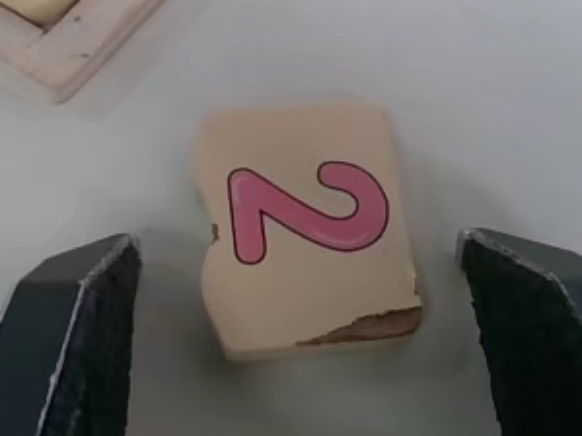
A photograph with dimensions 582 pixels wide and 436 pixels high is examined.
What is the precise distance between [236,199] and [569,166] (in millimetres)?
50

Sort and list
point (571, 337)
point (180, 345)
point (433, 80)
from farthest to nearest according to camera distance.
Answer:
point (433, 80) → point (180, 345) → point (571, 337)

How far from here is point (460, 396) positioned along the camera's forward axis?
9.9cm

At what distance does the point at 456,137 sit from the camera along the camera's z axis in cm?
11.7

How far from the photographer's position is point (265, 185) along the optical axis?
10.5cm

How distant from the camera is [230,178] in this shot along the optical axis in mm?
105

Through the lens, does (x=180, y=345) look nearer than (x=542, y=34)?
Yes

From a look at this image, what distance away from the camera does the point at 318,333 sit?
0.314 feet

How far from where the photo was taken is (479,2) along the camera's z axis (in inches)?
5.09

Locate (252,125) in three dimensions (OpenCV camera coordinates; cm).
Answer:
(-0.6, -1.3, 11.0)

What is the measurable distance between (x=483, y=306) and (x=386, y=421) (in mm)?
20

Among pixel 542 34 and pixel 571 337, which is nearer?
pixel 571 337

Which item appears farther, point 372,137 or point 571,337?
point 372,137

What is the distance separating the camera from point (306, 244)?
0.332 ft

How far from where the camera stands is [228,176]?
0.106 meters

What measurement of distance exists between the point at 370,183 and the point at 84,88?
1.82 inches

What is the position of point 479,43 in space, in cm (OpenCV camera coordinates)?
(3.0, -2.8, 12.6)

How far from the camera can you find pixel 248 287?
3.85 inches

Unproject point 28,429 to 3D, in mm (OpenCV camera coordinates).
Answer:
(-22, 17, 61)

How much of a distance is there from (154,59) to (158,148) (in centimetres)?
1.6

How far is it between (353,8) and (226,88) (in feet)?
0.086

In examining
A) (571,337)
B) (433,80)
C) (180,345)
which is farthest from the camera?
(433,80)
